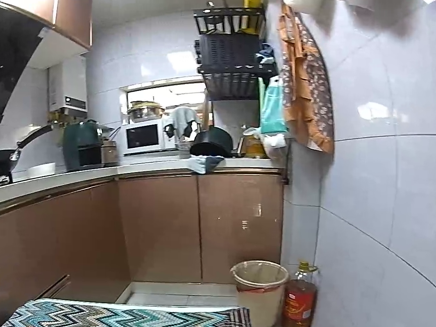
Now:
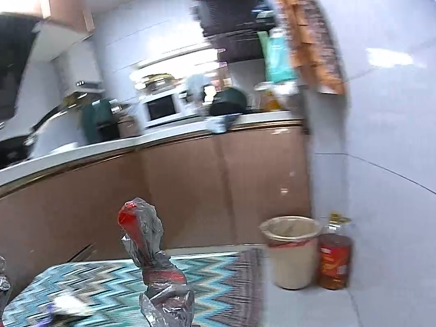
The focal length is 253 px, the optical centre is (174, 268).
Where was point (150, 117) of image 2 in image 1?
[130, 144]
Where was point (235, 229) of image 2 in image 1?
[203, 268]
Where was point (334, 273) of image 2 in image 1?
[298, 317]
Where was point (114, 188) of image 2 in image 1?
[91, 218]
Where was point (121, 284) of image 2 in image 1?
out of view
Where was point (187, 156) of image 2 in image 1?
[165, 192]
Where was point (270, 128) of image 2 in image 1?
[250, 175]
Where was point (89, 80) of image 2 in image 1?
[77, 98]
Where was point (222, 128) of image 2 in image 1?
[203, 169]
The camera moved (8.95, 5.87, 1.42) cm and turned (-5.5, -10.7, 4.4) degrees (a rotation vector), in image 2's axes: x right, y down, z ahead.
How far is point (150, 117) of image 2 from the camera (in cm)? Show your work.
Same point in image 1: (130, 144)
Lens distortion: too large to triangulate
Depth ≈ 169.3 cm
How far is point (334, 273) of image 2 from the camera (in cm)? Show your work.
Same point in image 1: (298, 317)
Lens distortion: too large to triangulate
Depth ≈ 97.5 cm
